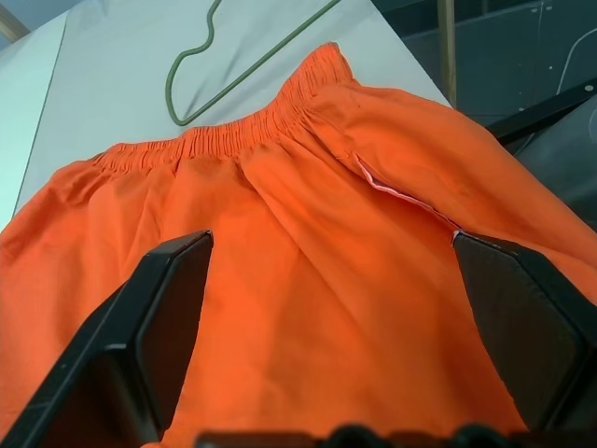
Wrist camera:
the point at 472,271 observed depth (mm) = 95
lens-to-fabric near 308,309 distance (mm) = 178
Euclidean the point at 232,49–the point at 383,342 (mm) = 312
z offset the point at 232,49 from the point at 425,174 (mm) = 187
